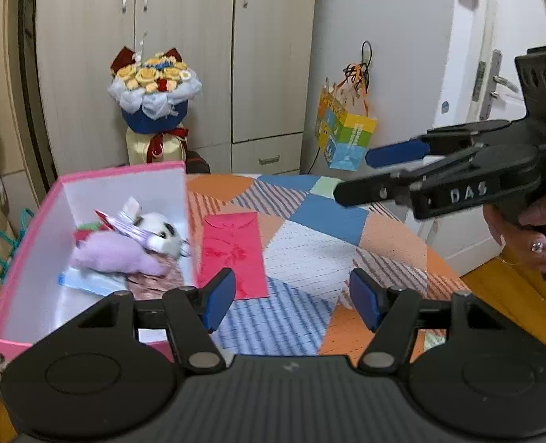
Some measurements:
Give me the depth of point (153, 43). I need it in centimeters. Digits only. 78.9
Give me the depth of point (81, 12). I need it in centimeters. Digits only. 60.0
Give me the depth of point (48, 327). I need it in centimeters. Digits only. 25.6
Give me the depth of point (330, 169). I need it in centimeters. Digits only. 121.3
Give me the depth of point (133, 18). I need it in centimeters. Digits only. 70.4
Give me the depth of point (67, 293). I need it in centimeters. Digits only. 32.1
